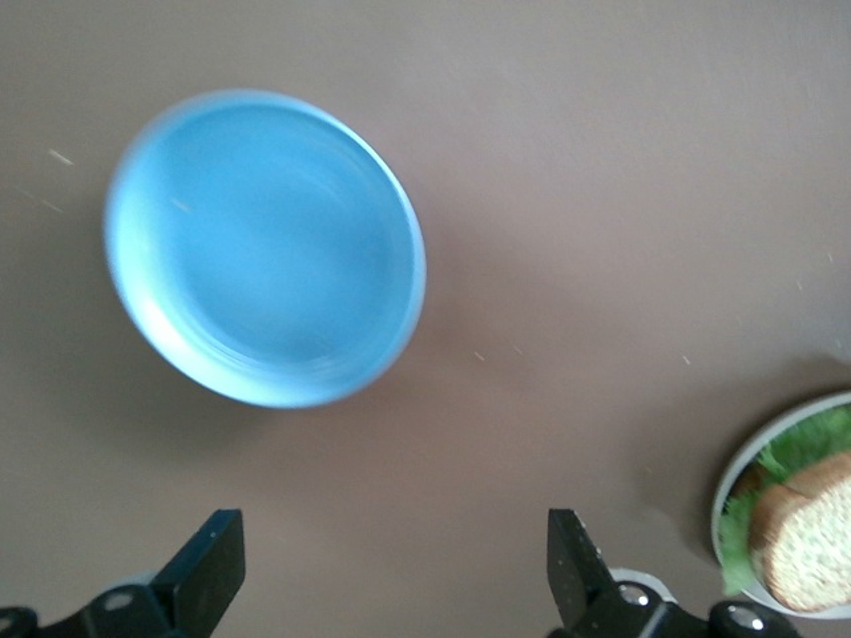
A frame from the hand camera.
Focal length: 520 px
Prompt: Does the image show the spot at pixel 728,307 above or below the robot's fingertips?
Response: above

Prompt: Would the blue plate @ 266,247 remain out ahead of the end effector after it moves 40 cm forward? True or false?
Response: false

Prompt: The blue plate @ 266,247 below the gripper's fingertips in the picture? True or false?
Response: false

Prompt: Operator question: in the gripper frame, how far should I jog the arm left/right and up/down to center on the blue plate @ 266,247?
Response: 9.9 cm left; 9.7 cm up

